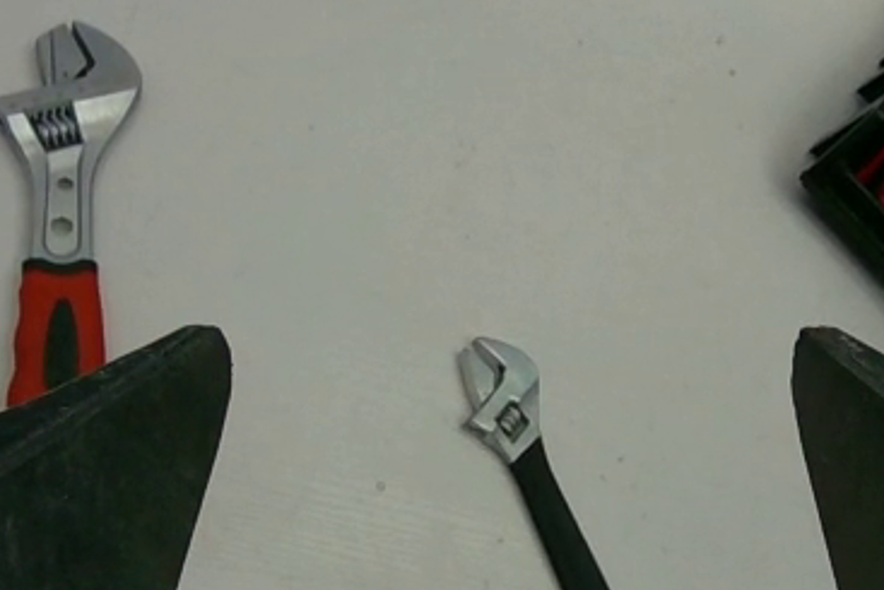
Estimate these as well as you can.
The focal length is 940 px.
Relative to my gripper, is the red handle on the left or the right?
Left
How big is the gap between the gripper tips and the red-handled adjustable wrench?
13.8 inches
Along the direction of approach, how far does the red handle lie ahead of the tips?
5.1 inches
